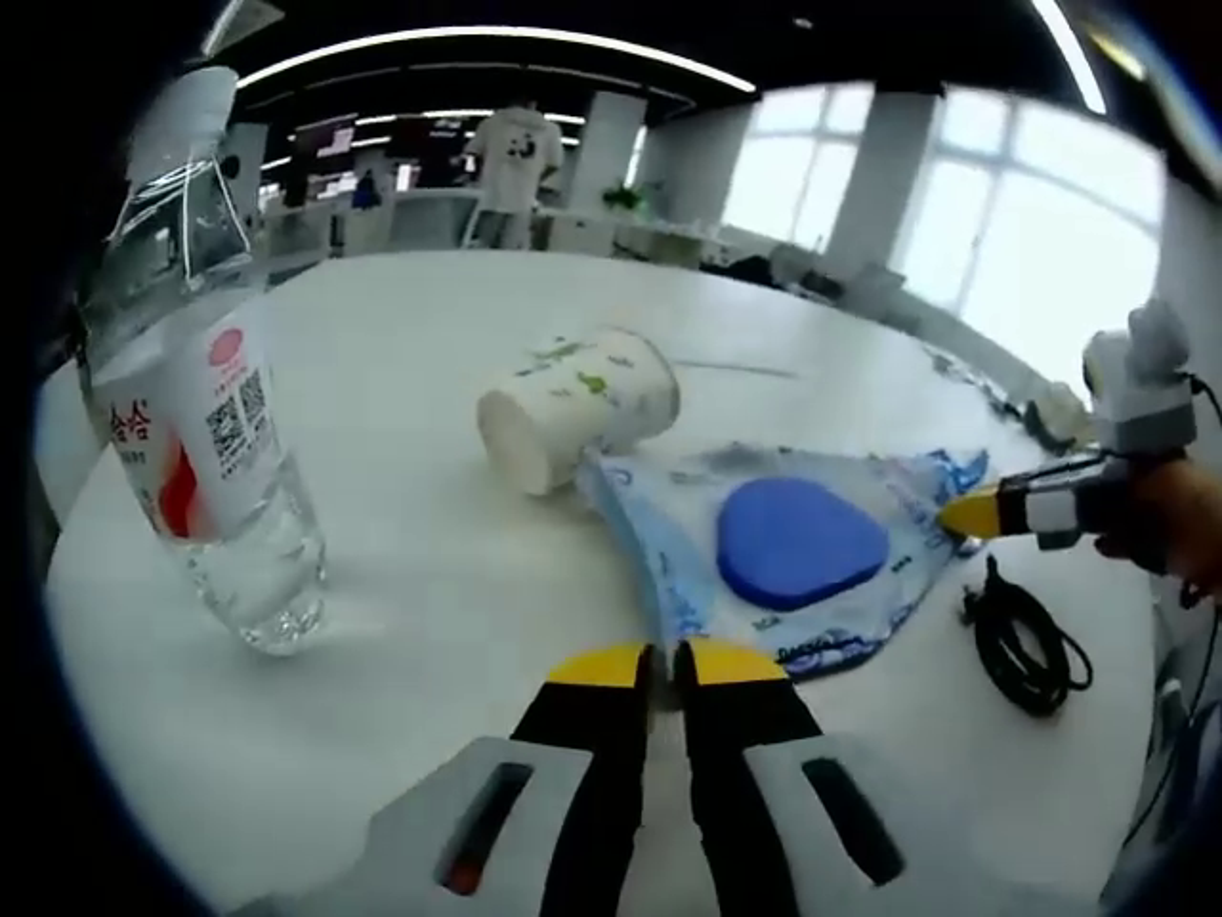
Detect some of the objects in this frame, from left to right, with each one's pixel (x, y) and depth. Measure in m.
- white paper cup: [606, 388], 0.175 m
- green potted plant: [623, 197], 2.927 m
- blue rounded object: [785, 543], 0.178 m

